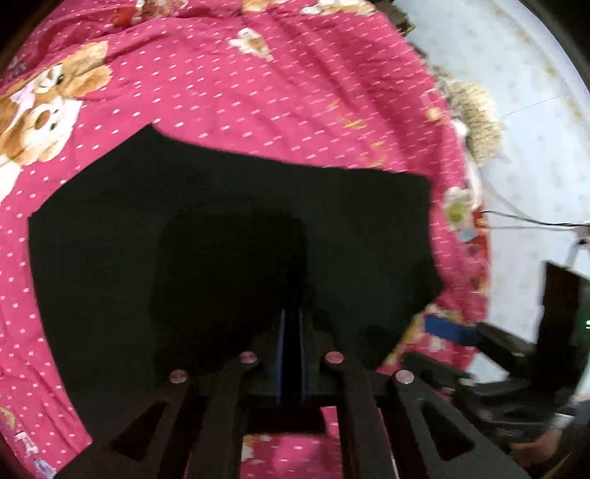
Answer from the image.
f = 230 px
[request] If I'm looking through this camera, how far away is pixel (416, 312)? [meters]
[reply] 0.235
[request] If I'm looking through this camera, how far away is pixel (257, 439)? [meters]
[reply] 0.137
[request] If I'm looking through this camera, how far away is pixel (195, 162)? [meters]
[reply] 0.131
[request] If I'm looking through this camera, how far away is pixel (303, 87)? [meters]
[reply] 0.217
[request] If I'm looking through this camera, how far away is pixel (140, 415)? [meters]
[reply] 0.046
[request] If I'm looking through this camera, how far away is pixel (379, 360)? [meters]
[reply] 0.195
